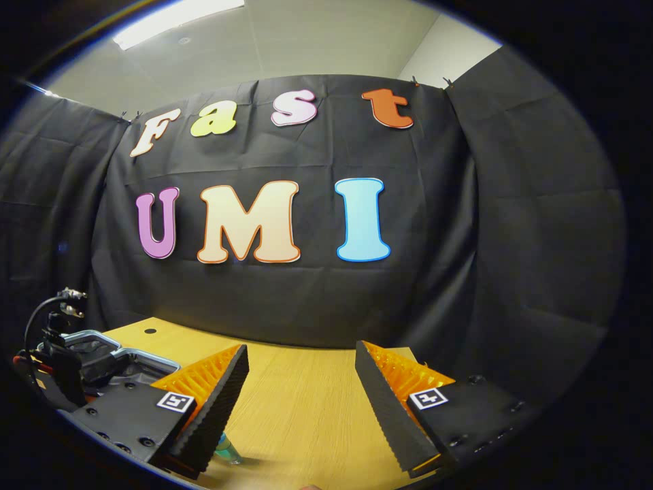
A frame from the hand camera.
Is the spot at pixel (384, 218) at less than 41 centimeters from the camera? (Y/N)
N

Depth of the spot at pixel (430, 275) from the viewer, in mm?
That's 701 millimeters.

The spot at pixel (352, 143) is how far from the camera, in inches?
Roughly 28.9 inches.

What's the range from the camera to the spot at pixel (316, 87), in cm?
Looks like 75.7 centimeters.

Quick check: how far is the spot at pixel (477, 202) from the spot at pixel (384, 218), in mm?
It's about 400 millimeters.

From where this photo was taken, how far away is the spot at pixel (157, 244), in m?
It's about 0.687 meters away.

